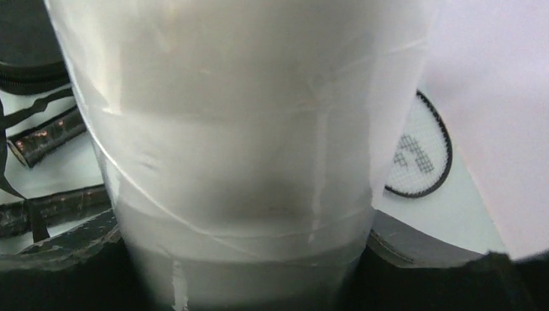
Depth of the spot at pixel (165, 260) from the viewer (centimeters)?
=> 7.3 cm.
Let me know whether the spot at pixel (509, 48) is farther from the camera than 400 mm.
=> Yes.
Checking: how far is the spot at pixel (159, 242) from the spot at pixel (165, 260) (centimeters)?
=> 0.5 cm.
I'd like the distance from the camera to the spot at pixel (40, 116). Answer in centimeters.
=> 28.4 cm.
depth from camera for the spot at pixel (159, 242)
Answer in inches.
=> 2.8 in.
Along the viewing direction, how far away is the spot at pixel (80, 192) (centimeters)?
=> 27.8 cm.
